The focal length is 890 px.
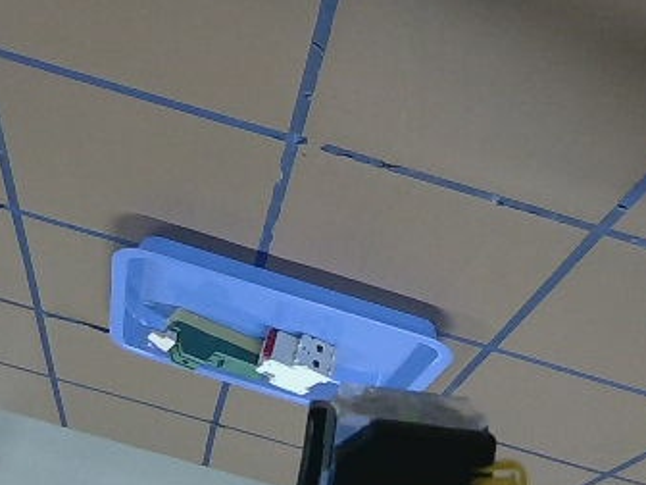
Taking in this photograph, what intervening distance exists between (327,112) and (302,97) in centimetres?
2.1

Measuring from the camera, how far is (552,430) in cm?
101.2

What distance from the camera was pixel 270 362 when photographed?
932 mm

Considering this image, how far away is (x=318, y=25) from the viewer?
1.803 feet

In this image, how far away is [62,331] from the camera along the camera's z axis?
43.04 inches

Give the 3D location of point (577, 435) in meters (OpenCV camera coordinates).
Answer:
(0.284, 0.216, 1.007)

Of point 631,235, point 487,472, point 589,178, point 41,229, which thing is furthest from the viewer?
point 41,229

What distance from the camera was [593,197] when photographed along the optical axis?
634 mm

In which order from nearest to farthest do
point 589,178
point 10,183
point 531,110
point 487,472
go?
point 487,472 → point 531,110 → point 589,178 → point 10,183

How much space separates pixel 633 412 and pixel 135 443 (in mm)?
825

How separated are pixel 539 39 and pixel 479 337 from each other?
39.8 centimetres

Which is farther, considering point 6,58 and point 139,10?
point 6,58

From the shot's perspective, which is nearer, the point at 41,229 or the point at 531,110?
the point at 531,110

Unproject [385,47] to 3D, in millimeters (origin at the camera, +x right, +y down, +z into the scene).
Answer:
(39, -121, 551)

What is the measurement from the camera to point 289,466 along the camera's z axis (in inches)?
53.57

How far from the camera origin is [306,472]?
221 millimetres

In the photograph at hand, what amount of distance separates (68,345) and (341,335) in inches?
15.99

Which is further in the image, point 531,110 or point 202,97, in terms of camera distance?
point 202,97

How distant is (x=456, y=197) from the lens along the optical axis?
671 mm

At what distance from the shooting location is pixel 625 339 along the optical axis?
79.7 centimetres

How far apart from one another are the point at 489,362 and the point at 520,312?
11.5 centimetres

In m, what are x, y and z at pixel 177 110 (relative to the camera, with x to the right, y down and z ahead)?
(-0.107, -0.097, 0.656)

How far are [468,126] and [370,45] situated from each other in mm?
93
